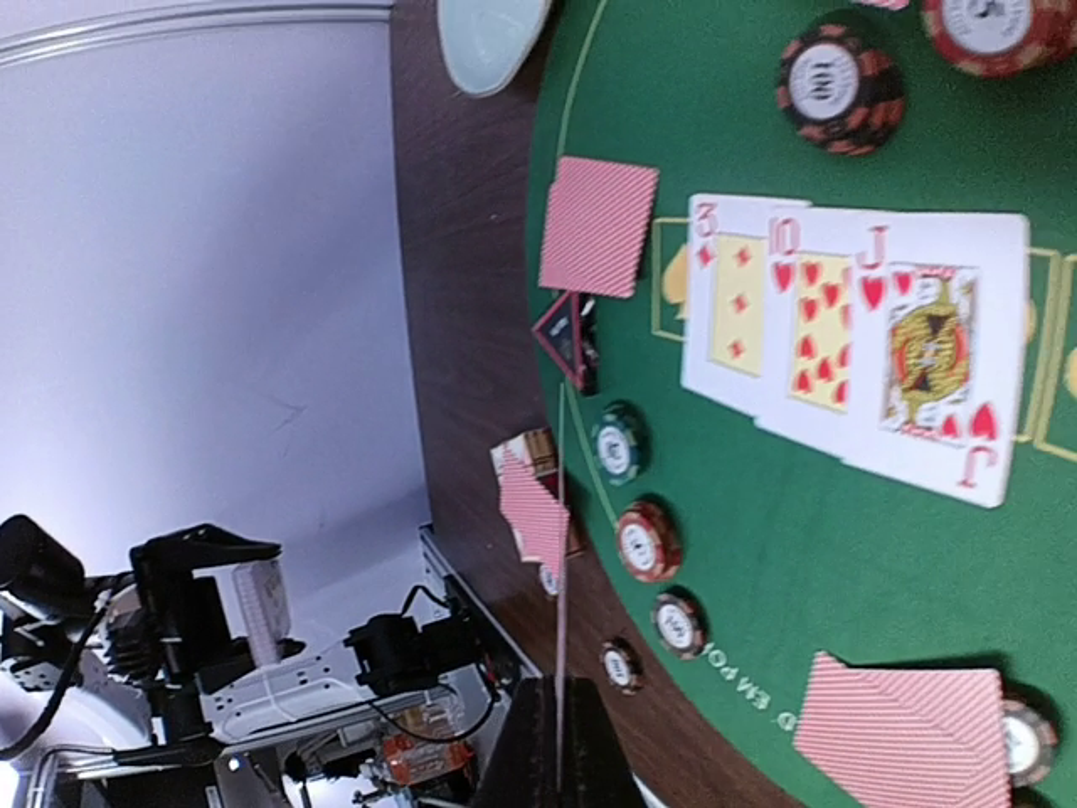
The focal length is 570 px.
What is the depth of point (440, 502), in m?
0.685
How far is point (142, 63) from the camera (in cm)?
48.4
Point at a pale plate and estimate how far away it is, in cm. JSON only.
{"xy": [488, 34], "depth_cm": 34.8}
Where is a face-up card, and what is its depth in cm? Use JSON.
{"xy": [939, 278], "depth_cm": 14.4}
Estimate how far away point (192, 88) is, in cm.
52.6
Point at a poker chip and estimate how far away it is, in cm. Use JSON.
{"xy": [648, 542], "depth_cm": 28.6}
